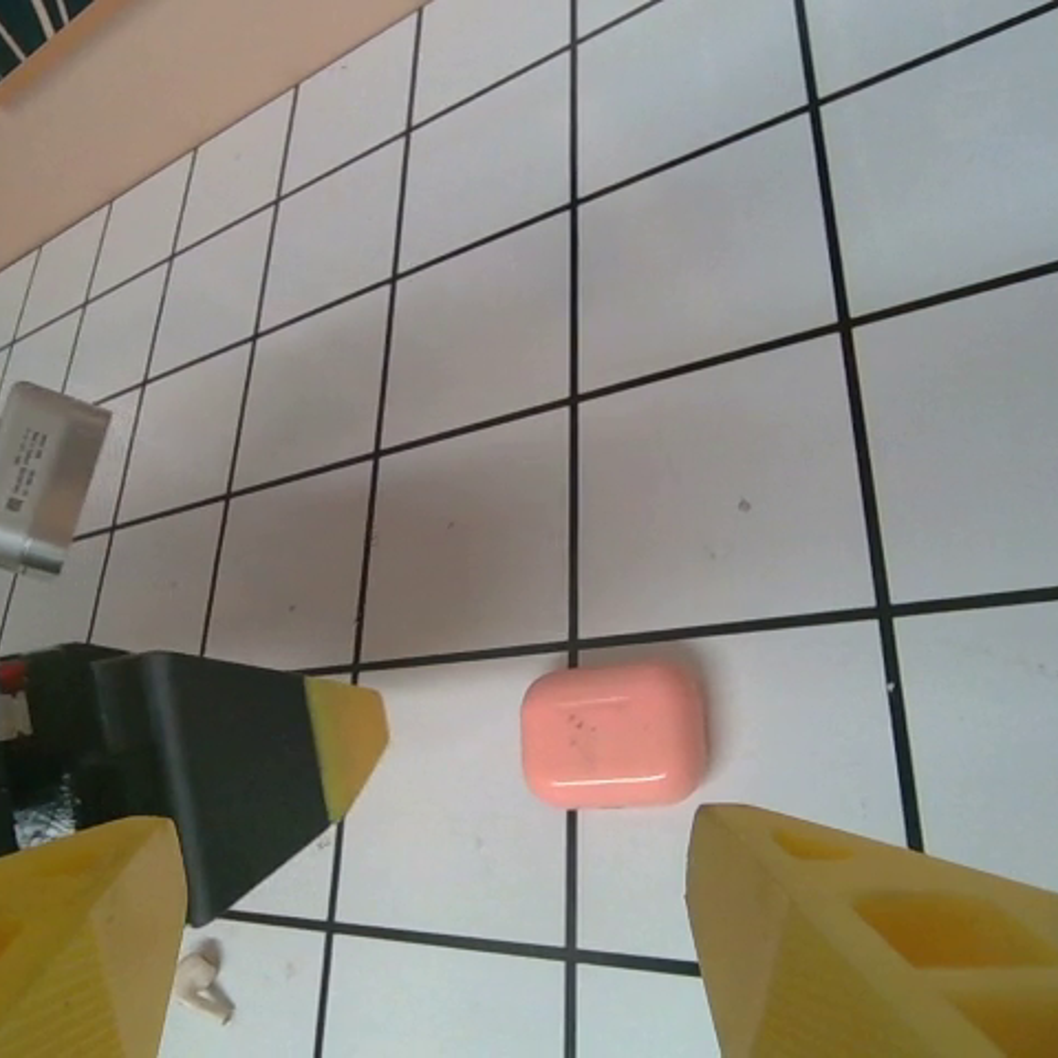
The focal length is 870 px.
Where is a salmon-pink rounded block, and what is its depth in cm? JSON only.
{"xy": [611, 737], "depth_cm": 26.6}
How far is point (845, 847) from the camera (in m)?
0.077
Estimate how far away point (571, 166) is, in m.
0.391
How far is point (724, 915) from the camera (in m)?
0.083
